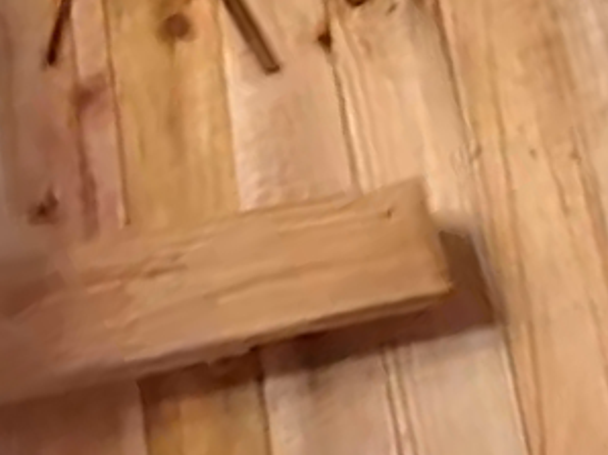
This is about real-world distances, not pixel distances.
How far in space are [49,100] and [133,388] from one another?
4.41 inches

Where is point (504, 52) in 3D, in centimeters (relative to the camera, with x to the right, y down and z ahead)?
(7.5, -6.5, 44.5)

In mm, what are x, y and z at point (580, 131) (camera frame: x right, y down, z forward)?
(100, -35, 433)

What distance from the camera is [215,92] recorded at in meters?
0.453

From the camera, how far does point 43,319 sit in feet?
1.303

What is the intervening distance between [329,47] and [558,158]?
0.311 ft

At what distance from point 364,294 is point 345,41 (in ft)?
0.349

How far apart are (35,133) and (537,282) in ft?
0.623

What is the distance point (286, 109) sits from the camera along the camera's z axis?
44.8cm

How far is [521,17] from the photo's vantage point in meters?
0.449

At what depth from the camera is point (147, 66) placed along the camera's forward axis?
1.499ft

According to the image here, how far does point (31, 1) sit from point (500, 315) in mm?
213

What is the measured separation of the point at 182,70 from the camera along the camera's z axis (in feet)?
1.495

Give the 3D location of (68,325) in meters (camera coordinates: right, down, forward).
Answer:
(-0.075, 0.031, 0.397)

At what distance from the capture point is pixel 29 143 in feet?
1.475

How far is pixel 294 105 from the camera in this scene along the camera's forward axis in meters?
0.448

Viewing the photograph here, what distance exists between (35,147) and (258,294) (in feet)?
0.359

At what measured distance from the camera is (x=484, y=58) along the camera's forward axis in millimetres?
446
